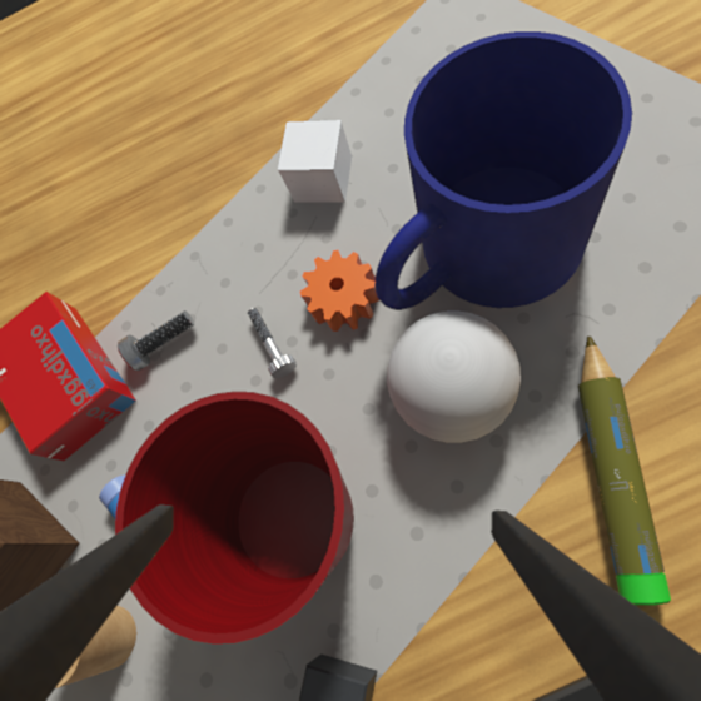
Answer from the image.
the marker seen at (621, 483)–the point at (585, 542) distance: 0.032 metres
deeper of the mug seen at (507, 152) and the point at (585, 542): the mug seen at (507, 152)
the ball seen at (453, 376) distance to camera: 0.218 metres
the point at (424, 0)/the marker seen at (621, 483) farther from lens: the point at (424, 0)
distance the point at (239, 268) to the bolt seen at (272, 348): 0.060 metres
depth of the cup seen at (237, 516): 0.269 metres
